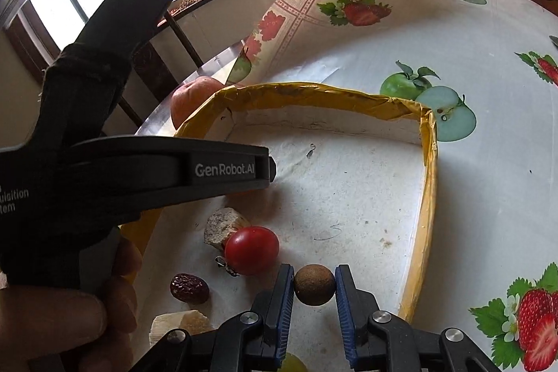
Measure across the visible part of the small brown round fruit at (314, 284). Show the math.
Actual size ≈ 2.0 cm
Opposite edges: (314, 263), (314, 306)
Size in pixels = 306 − 263 = 43 px
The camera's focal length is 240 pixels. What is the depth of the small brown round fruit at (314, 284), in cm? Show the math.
Depth = focal length × actual size / size in pixels = 240 × 2.0 / 43 = 11.2 cm
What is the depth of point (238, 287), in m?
0.15
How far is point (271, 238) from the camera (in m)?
0.14
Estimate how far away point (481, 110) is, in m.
0.16
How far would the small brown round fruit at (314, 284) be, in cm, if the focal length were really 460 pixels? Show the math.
Depth = focal length × actual size / size in pixels = 460 × 2.0 / 43 = 21.4 cm
